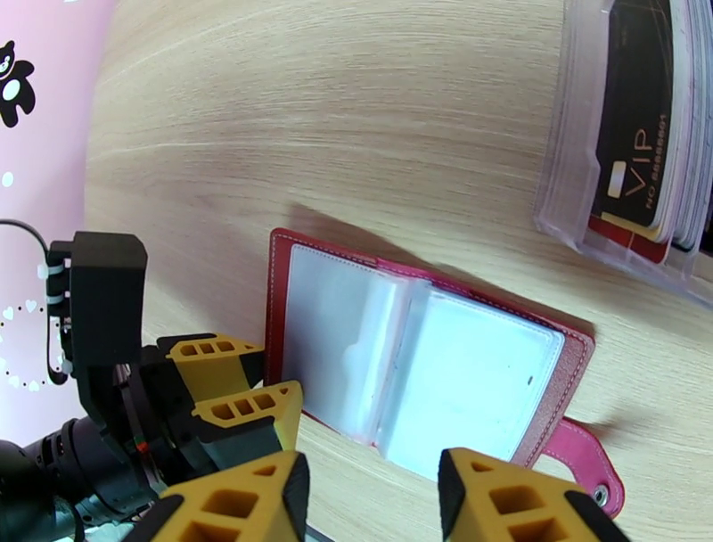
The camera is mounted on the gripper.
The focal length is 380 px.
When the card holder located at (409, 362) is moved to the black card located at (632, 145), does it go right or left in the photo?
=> right
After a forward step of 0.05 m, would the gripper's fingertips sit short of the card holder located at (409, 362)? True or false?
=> true
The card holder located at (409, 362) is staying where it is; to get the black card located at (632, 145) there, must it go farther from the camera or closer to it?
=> farther
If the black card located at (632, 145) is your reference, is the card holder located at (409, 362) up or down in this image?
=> down
